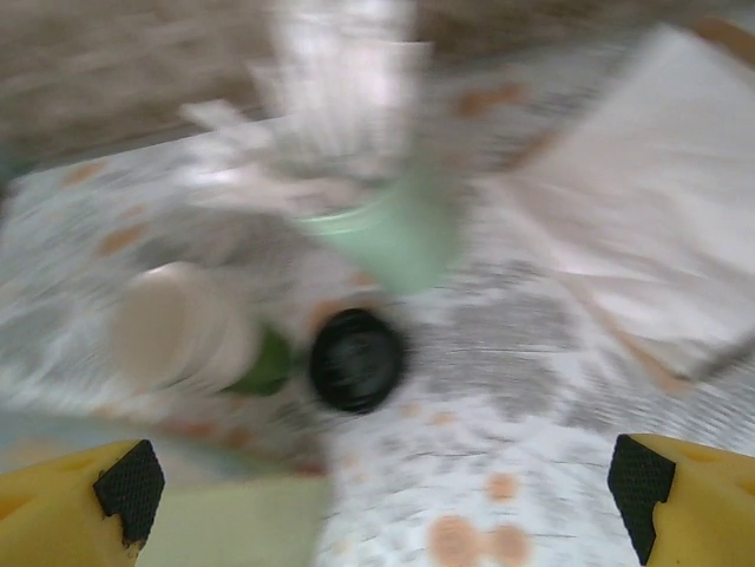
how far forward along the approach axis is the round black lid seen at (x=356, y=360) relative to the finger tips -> around 26.7 cm
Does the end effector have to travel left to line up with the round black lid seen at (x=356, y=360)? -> yes
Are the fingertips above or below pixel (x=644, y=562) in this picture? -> above
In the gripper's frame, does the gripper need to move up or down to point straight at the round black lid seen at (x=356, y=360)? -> down
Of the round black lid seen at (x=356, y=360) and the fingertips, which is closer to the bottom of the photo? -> the fingertips
